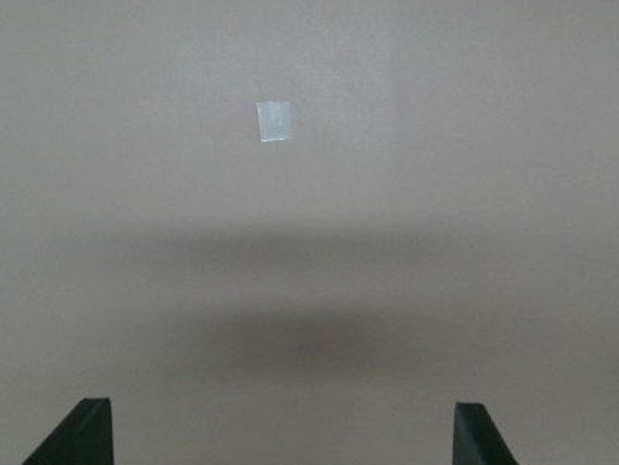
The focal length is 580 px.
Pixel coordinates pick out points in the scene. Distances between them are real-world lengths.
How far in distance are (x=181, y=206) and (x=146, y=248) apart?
43mm

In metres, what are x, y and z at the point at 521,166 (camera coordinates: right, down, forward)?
(0.165, -0.052, 0.443)

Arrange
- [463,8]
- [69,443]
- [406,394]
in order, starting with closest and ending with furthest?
[69,443] → [463,8] → [406,394]

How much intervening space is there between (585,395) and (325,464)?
0.218 metres

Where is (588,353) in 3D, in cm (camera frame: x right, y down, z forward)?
(22.5, 9.8, 46.6)

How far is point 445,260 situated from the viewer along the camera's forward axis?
1.491 feet

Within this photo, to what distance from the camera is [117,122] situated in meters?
0.438

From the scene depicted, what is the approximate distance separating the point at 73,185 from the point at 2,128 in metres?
0.069

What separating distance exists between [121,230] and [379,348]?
222mm

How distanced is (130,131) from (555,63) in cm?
33.0

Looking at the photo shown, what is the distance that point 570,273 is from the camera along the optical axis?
45.6 centimetres

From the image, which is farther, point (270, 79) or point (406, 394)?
point (406, 394)

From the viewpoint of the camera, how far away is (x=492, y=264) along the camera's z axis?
0.455 m

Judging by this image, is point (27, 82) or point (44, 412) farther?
point (44, 412)

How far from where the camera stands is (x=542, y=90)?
1.423 feet

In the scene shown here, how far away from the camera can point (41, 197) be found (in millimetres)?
447

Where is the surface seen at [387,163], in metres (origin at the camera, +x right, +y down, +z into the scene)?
(0.060, -0.054, 0.443)

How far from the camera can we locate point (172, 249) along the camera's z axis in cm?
45.3

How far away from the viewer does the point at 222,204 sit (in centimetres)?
44.8

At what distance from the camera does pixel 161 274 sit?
17.97 inches

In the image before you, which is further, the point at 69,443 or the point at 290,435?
the point at 290,435

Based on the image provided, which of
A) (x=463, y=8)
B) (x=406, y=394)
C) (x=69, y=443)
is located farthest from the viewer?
(x=406, y=394)

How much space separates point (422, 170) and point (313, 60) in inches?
4.67
